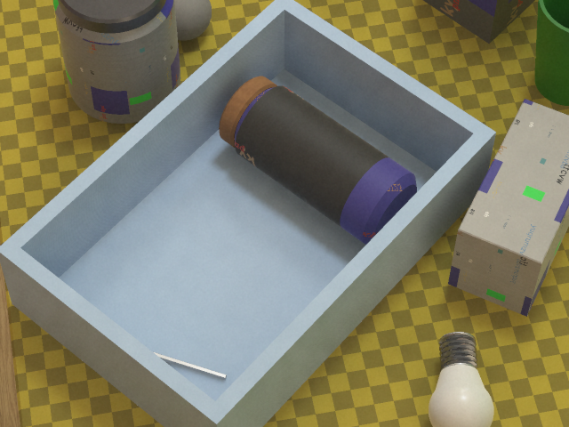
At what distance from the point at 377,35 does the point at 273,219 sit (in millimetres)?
197

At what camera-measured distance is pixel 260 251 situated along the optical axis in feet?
3.738

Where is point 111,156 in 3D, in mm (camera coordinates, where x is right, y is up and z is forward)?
(-122, 40, 1097)

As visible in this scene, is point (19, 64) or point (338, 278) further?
point (19, 64)

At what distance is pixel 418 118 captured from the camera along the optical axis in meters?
1.146

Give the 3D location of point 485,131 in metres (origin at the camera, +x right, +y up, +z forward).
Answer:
(0.144, 0.059, 1.110)

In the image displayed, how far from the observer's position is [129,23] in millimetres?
1107

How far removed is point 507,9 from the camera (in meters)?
1.234

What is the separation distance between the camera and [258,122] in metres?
1.133

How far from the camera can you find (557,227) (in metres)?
1.067

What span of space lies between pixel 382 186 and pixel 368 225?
30mm

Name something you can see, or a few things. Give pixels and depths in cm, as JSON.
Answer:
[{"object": "bulb", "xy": [460, 386], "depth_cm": 103.7}, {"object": "box", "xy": [516, 213], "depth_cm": 107.3}]

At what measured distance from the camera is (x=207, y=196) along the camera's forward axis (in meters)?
1.165

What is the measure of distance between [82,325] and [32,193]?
0.169m

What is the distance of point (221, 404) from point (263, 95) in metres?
0.256

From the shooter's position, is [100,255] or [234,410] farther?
[100,255]

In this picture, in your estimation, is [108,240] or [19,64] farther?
[19,64]

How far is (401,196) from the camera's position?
110.8 cm
